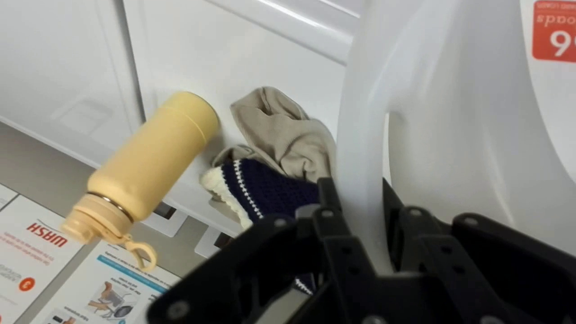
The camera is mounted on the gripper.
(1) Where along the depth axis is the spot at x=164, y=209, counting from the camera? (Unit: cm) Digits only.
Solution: 102.1
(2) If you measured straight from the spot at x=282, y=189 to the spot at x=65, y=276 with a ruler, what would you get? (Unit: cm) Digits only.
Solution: 75.1
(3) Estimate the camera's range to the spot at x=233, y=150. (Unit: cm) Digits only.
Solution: 57.3
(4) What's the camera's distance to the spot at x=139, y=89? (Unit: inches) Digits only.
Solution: 23.5
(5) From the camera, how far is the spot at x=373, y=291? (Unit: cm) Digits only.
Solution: 7.9
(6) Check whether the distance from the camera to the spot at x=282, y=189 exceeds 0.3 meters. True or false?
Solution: True.
